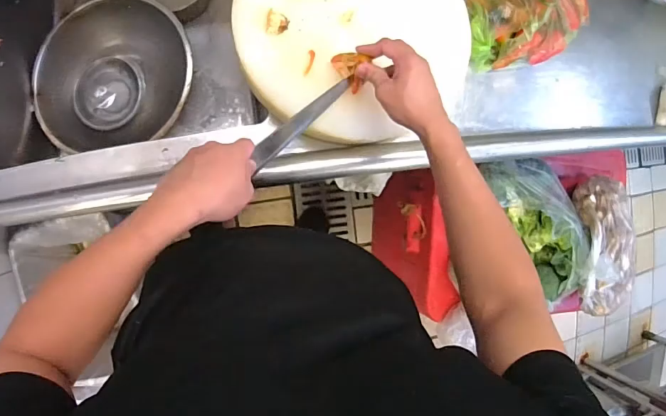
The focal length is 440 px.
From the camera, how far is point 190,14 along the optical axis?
0.915 metres

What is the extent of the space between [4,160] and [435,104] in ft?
2.765

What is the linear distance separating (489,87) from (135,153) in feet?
2.025

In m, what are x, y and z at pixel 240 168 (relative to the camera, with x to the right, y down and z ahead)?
(-0.094, -0.040, 0.439)

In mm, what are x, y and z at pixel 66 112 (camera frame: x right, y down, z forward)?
(-598, -223, 847)

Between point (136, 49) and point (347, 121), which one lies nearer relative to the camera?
point (347, 121)

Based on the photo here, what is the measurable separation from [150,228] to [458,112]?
0.540 meters

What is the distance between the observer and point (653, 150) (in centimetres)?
186.9

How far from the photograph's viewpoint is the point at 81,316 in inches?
12.69

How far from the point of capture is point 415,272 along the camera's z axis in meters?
1.075

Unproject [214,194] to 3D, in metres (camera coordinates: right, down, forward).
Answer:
(-0.112, -0.013, 0.406)

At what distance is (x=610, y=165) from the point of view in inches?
42.43

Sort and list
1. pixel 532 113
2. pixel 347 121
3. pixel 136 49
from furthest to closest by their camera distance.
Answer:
pixel 136 49 → pixel 532 113 → pixel 347 121

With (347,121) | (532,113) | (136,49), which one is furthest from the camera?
(136,49)

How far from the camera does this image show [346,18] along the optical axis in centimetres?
60.5

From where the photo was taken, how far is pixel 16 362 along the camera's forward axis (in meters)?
0.280

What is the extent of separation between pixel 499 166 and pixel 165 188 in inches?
29.72

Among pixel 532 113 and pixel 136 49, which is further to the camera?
pixel 136 49

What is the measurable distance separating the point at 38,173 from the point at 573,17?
969 millimetres

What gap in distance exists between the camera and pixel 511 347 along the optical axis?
367mm

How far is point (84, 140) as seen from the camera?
0.902 metres

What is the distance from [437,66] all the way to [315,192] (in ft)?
3.074
